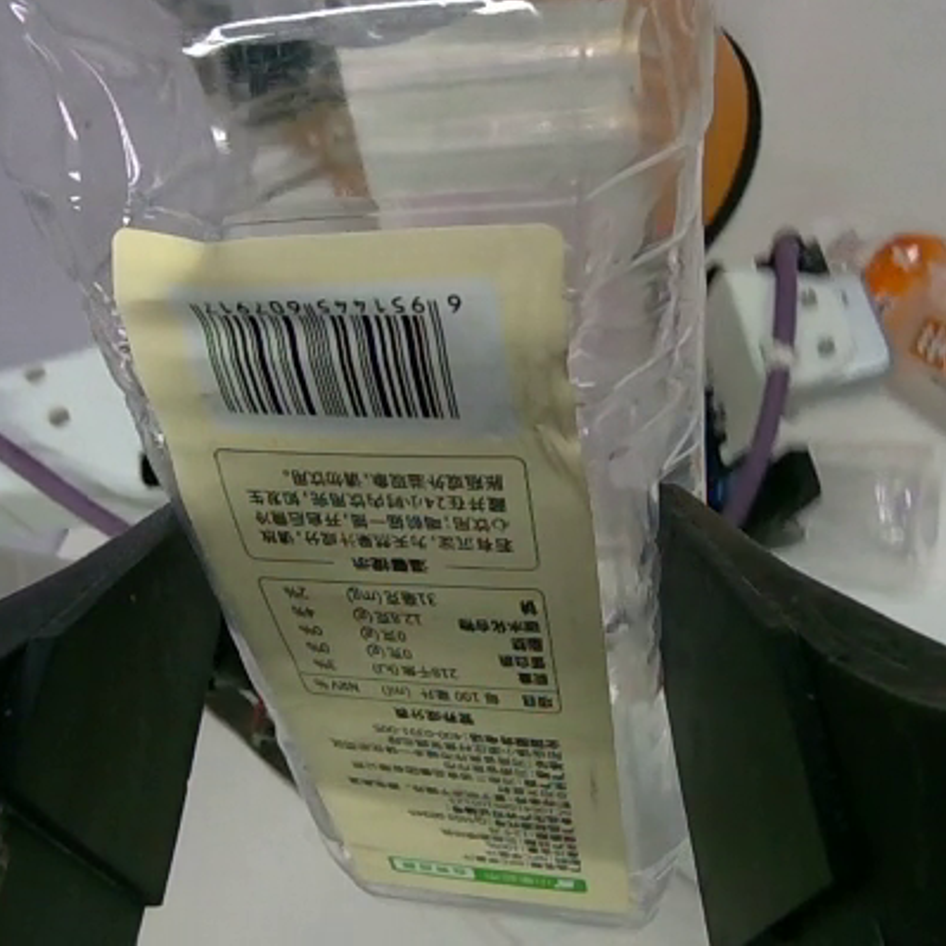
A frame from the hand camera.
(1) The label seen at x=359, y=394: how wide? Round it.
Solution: 2 inches.
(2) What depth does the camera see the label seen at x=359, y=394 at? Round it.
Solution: 4 inches.
